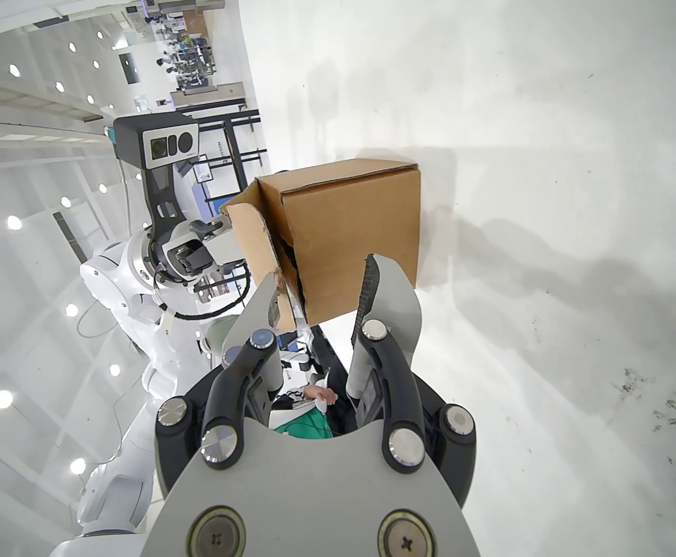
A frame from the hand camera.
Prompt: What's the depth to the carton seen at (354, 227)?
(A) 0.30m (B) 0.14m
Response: B

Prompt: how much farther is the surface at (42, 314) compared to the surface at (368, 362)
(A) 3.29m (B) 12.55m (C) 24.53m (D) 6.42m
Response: A

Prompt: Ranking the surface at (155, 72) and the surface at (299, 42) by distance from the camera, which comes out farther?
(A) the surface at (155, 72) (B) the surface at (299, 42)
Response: A

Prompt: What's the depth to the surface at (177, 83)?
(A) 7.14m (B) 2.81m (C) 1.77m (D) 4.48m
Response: D

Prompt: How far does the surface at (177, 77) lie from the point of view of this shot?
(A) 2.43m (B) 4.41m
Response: B

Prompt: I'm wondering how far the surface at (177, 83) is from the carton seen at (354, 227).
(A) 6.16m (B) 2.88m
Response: A

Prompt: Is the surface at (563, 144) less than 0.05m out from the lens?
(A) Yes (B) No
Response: B

